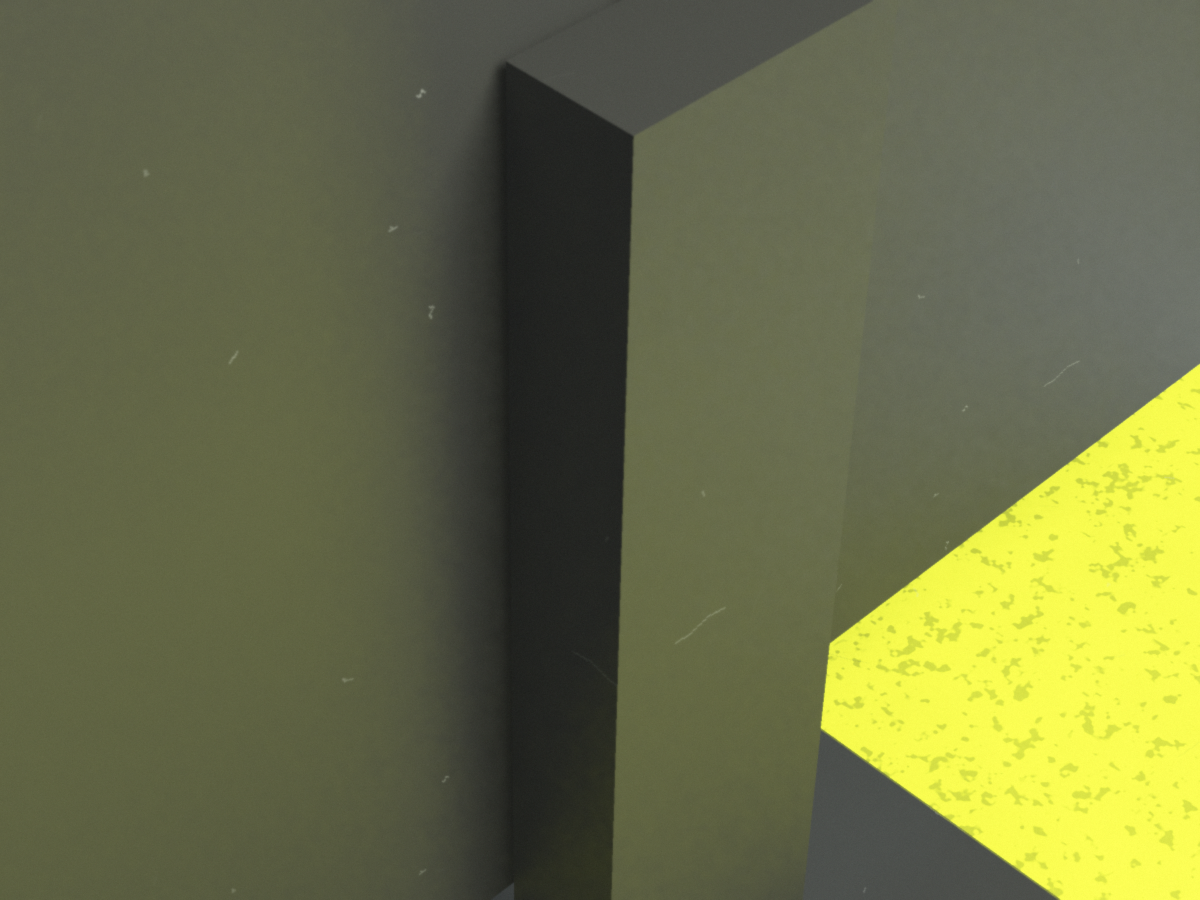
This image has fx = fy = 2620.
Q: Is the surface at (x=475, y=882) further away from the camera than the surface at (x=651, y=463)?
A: Yep
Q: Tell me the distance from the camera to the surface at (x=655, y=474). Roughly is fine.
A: About 40 cm
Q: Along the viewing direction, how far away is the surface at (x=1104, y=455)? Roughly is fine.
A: About 73 cm
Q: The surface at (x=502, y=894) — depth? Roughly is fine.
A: About 60 cm
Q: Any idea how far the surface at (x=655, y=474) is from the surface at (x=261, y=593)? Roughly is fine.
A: About 6 cm
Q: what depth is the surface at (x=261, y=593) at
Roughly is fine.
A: About 39 cm
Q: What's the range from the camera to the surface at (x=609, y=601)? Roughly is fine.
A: About 41 cm
